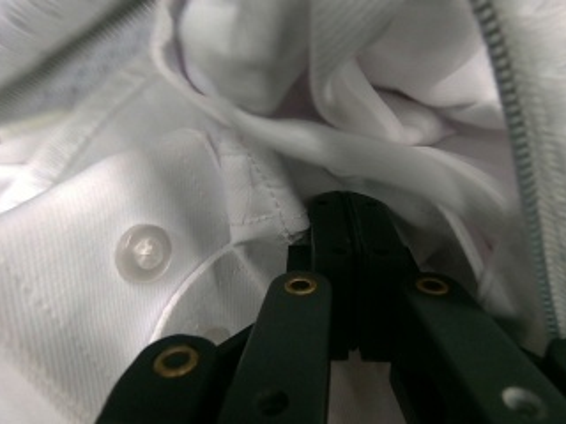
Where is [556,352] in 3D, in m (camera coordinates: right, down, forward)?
(0.041, 0.021, 0.054)

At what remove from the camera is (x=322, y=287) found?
69 millimetres

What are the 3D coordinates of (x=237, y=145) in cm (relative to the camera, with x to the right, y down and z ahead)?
(-1.4, -2.0, 12.0)

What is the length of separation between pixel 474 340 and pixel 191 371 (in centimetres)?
4.2

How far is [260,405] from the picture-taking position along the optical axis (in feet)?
0.154

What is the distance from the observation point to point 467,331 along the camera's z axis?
0.191ft

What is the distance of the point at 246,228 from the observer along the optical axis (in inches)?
4.56

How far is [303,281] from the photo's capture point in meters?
0.071

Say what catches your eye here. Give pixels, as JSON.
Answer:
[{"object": "clear button", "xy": [144, 253]}]

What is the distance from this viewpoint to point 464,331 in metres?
0.058

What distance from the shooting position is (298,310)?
6.3 centimetres

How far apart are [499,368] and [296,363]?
1.09 inches

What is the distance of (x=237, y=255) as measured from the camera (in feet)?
0.385
